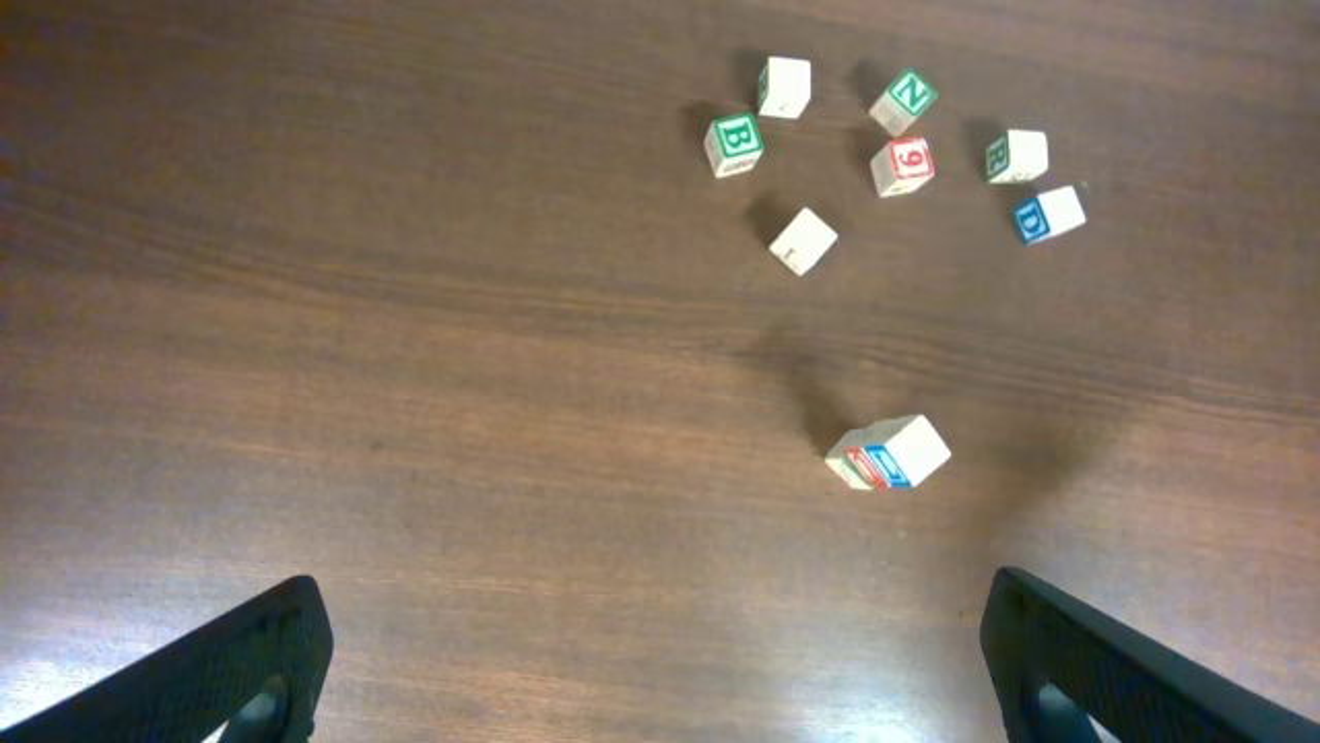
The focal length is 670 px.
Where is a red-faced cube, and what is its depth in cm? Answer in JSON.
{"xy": [900, 166], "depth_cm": 47.5}
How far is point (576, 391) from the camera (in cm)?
45.4
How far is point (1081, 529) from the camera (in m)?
0.488
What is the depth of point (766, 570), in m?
0.454
